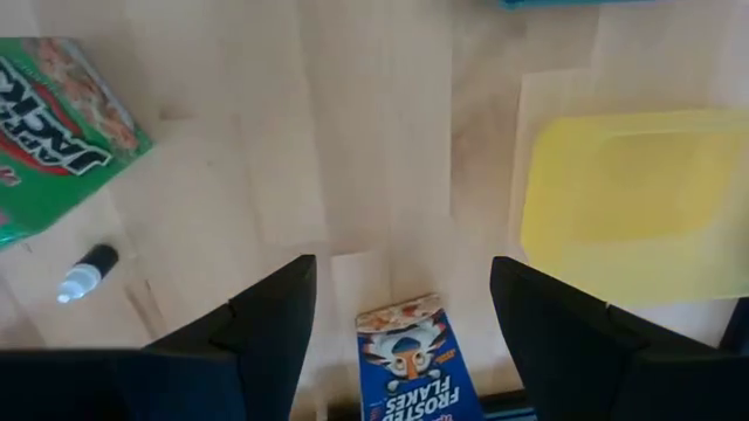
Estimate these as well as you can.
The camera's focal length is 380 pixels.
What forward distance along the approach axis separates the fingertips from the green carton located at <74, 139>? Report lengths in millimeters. It's 84 millimeters.
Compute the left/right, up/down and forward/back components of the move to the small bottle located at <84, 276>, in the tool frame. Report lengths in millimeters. The TCP reaches the small bottle located at <84, 276> after a tool-frame translation of 199 millimeters left, 72 millimeters down and 119 millimeters forward.
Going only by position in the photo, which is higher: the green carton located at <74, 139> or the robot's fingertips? In the photo, the green carton located at <74, 139> appears higher than the robot's fingertips.
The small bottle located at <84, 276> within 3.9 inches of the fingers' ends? No.
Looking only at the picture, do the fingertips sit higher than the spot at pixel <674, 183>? No.
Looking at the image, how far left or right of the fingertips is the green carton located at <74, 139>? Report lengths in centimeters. 15.3 centimeters left to line up with the green carton located at <74, 139>.
